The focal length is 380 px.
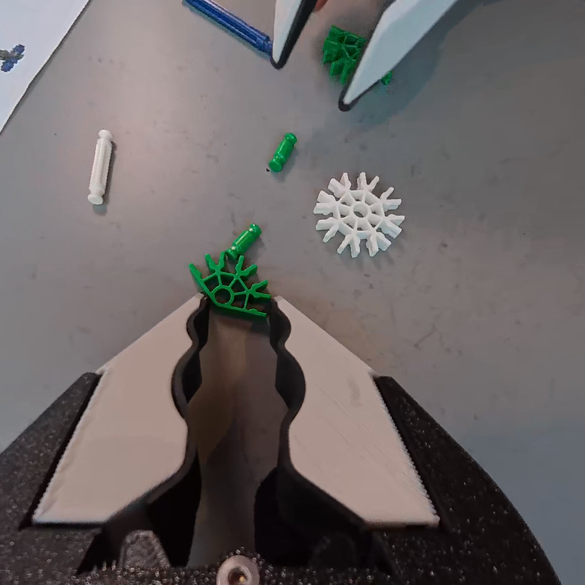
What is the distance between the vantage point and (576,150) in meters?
0.210

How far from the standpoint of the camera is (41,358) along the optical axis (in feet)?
0.436

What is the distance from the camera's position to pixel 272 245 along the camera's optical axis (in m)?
0.167

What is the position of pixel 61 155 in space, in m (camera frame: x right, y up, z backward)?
(-0.104, 0.059, -0.164)

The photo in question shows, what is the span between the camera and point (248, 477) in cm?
13.2

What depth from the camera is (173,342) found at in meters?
0.103

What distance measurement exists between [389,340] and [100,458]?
4.85 inches

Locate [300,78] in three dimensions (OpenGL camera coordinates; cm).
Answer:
(0.1, 10.1, -19.9)

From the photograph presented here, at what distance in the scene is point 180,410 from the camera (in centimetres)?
8.1

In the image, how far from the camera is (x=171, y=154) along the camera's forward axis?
0.173 meters

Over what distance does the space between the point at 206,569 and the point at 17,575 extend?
28 mm

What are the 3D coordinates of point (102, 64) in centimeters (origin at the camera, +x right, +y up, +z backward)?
(-9.2, 10.6, -18.3)

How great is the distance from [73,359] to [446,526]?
134 millimetres

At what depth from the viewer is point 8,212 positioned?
0.494 feet

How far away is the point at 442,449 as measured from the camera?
0.254 ft

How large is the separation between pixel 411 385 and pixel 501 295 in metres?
0.059

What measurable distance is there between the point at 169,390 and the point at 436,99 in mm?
194
